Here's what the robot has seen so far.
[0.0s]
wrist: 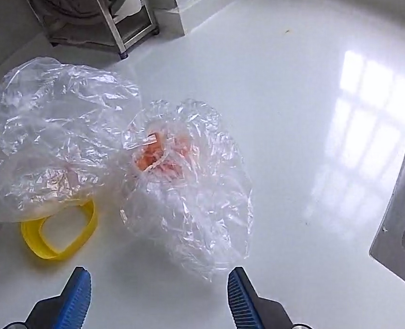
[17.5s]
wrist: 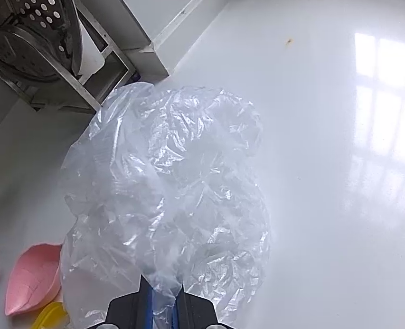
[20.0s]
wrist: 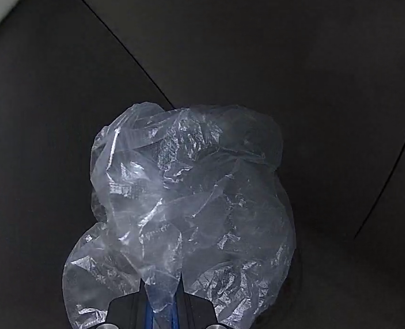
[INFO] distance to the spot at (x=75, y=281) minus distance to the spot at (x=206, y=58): -20 cm
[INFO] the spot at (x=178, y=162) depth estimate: 14 cm
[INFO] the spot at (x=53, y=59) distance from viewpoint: 29 cm
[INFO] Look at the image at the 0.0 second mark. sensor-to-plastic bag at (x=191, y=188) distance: 17 cm
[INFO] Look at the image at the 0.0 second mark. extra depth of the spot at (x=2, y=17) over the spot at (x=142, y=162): 20 cm
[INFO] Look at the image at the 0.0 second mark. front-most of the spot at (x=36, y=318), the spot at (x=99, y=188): the spot at (x=36, y=318)
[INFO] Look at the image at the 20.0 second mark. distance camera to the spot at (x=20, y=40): 25 cm
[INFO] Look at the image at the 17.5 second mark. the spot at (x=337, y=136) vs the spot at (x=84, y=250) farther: the spot at (x=337, y=136)
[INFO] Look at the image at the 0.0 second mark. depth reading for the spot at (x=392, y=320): 16 cm
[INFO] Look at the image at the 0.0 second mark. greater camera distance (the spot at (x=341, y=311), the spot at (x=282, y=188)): the spot at (x=282, y=188)
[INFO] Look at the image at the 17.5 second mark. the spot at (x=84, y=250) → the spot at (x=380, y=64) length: 30 cm
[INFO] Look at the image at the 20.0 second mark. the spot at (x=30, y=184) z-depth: 33 cm
